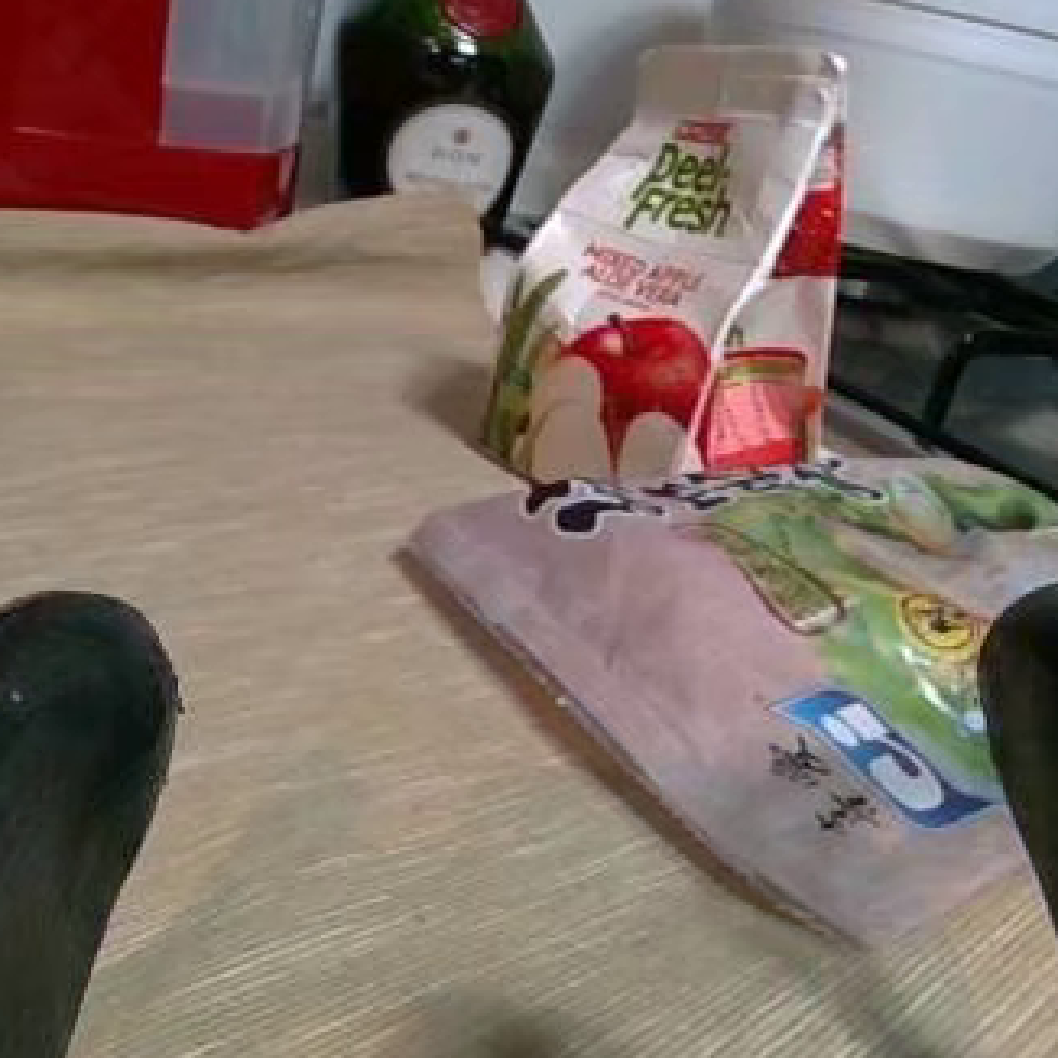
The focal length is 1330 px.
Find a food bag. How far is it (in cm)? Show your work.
Pixel: (670, 300)
Endpoints: (522, 254), (836, 275)
Apparent size = √((836 - 522)² + (275 - 254)²) = 315 px
Physical size ≈ 7.8 cm
Distance = focal length × physical size / apparent size = 1330 × 7.8 / 315 = 32.9 cm
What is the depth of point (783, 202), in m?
0.30
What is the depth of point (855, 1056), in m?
0.17
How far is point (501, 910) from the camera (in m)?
0.18
